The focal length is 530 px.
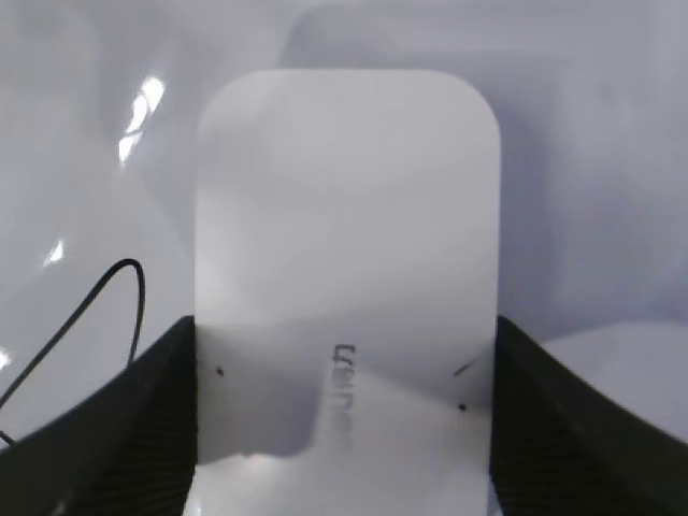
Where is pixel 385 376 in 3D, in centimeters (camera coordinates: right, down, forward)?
(0.8, 2.7, 10.5)

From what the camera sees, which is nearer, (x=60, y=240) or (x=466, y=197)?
(x=466, y=197)

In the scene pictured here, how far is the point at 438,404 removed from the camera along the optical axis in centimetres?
10.5

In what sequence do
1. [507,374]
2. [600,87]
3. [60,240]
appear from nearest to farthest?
[507,374] < [600,87] < [60,240]

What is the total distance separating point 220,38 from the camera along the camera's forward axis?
0.143 metres

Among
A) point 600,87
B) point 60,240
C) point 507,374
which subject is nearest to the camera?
point 507,374

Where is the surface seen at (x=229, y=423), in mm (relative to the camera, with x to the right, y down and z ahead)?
(-24, 37, 107)

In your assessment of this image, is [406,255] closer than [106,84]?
Yes

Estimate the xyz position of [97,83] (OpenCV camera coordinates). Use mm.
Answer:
(-70, -44, 149)

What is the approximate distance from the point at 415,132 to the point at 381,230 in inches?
0.79

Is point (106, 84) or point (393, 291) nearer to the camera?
point (393, 291)

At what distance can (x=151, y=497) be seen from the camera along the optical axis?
0.269 ft

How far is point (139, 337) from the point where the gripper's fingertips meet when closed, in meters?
0.069

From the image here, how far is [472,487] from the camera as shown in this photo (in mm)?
107

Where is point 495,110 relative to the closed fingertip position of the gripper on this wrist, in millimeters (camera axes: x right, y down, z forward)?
(39, -58, 14)

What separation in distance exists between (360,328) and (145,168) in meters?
0.085

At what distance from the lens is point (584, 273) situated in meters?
0.138

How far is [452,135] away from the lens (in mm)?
102

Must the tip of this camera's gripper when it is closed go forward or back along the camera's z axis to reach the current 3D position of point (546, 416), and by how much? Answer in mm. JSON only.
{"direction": "back", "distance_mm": 40}

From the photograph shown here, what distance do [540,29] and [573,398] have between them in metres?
0.091

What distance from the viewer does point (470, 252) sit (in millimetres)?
103

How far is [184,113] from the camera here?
0.147 metres

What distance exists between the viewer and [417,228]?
0.102 meters

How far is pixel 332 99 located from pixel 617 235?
0.273ft

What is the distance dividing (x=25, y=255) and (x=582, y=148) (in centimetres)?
15.9

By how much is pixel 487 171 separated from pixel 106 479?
80 millimetres

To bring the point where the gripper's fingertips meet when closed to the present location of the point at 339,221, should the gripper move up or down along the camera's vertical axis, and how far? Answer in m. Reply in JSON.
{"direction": "up", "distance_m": 0.029}
